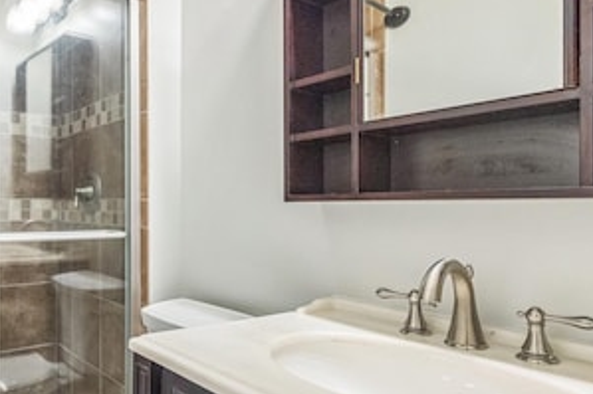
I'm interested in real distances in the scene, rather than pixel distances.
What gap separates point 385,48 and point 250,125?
47cm

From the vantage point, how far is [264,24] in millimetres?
1409

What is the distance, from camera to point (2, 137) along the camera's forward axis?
1.60 meters

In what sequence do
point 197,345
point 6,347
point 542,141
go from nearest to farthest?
1. point 197,345
2. point 542,141
3. point 6,347

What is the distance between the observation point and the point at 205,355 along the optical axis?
30.4 inches

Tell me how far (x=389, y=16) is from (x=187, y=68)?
81cm

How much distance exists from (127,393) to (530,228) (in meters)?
1.37

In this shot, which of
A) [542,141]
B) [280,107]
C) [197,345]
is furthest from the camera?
[280,107]

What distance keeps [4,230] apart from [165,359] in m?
1.17

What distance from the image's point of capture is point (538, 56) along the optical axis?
940mm

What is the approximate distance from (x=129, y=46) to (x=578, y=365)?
151 cm

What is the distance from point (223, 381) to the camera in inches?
26.8

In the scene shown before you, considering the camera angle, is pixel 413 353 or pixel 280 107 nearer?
pixel 413 353

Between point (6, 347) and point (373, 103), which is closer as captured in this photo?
point (373, 103)

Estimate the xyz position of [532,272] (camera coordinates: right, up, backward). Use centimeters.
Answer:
(39, -13, -97)

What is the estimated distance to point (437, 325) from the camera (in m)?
1.03

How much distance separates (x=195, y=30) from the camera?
164cm

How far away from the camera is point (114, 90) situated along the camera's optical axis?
1.69 m

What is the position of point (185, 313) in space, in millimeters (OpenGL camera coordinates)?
(-341, -347, -1405)

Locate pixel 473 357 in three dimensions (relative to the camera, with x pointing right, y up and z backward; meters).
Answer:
(0.27, -0.26, -0.89)

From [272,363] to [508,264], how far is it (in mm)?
486

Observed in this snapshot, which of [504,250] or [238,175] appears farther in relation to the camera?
[238,175]

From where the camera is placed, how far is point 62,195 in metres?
1.71
